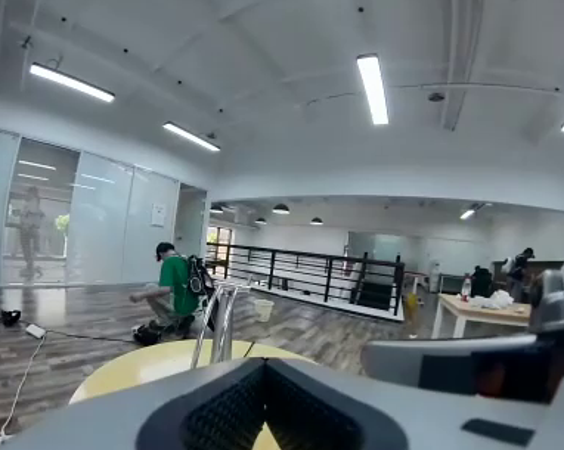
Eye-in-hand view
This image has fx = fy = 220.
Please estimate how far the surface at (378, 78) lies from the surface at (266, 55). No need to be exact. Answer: 6ft.
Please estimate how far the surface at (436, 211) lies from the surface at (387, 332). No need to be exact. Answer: 14ft.
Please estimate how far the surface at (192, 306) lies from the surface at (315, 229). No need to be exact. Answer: 15ft.
